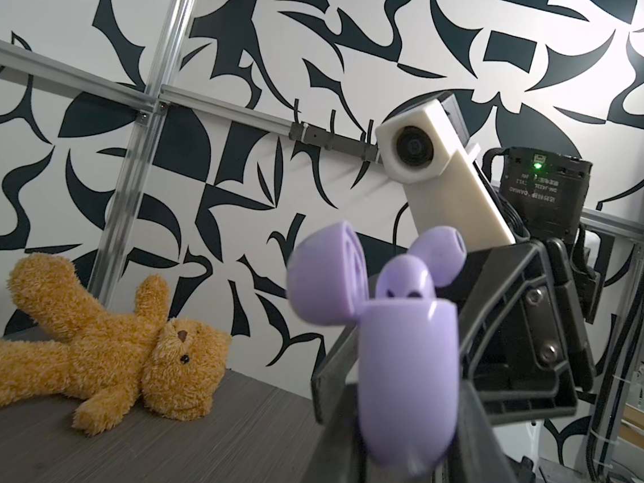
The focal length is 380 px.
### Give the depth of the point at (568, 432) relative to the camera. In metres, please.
0.692 m

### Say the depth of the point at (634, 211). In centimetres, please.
61.1 cm

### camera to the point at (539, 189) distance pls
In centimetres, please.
21.4 cm

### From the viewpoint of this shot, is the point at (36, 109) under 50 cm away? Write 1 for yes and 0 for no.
0

